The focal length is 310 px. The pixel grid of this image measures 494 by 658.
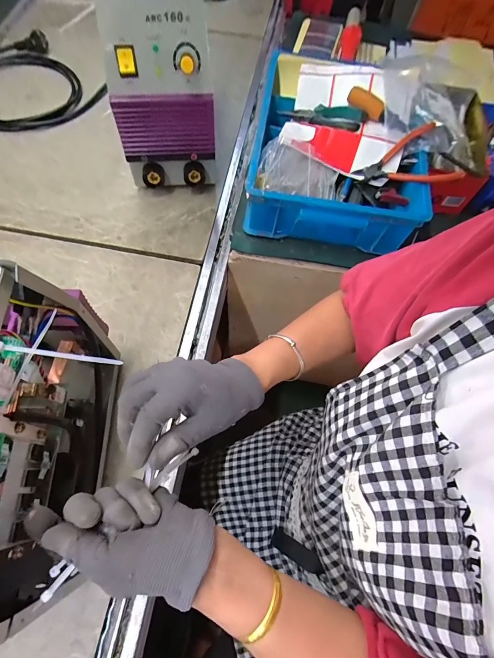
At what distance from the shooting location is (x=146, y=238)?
0.56 m

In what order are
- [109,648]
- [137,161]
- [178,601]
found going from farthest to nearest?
[137,161]
[109,648]
[178,601]

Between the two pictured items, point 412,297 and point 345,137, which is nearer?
point 412,297

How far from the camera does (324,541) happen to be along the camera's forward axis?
0.34 m

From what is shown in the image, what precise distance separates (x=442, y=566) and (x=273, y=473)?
0.36 meters

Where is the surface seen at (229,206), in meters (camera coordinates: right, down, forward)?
(-0.037, -0.224, 0.624)

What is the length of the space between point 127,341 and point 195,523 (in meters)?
0.31

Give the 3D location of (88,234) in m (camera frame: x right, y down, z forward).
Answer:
(-0.287, -0.162, 0.561)

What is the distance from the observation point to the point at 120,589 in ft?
0.65

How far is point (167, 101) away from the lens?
1.623ft

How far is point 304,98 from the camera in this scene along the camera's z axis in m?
0.69

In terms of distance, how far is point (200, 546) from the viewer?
8.60 inches

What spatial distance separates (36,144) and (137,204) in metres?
0.27

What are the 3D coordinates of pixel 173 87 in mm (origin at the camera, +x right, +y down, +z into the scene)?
(-108, -335, 485)

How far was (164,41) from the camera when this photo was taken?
0.45m

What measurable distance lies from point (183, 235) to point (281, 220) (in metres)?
0.18

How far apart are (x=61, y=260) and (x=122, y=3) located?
34.0cm

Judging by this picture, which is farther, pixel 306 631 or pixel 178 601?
pixel 306 631

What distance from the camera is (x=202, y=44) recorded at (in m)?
0.47

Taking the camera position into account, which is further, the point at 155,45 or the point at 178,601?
the point at 155,45

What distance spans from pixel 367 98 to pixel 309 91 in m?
0.13

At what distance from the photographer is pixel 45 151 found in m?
0.65

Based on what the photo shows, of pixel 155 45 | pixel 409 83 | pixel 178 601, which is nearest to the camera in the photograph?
pixel 178 601
